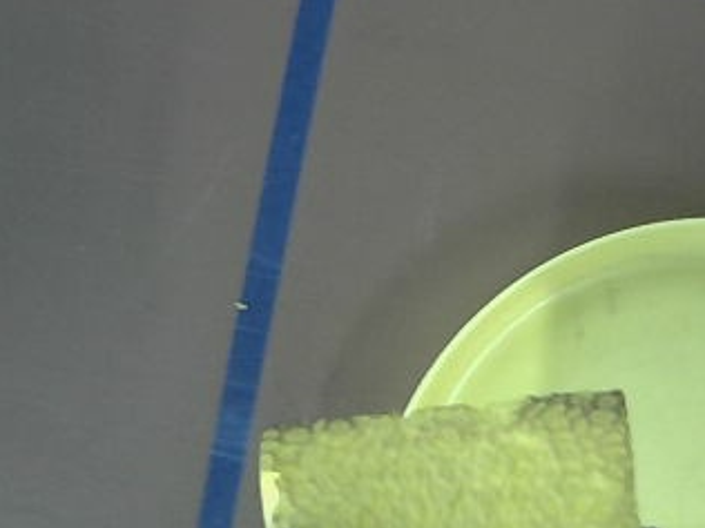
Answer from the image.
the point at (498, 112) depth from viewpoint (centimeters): 30
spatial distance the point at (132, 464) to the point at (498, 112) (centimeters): 15
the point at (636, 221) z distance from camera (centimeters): 30
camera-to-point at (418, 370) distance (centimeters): 30
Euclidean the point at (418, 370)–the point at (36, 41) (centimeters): 14
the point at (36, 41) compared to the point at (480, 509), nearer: point at (480, 509)
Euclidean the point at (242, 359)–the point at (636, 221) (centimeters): 12
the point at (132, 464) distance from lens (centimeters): 30
